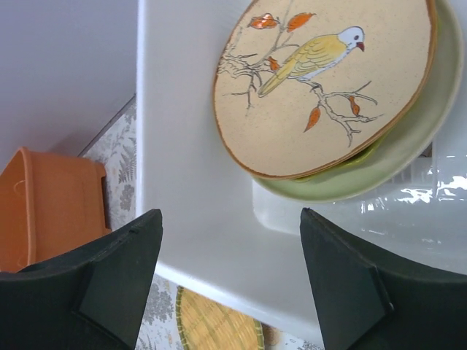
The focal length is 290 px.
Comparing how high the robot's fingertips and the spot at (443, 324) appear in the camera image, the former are higher.
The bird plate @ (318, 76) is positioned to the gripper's right.
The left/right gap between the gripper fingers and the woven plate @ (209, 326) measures 3.5 centimetres to the left.
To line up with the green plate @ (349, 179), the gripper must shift right.
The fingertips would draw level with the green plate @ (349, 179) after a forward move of 6.2 centimetres.
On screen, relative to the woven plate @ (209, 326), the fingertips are higher.
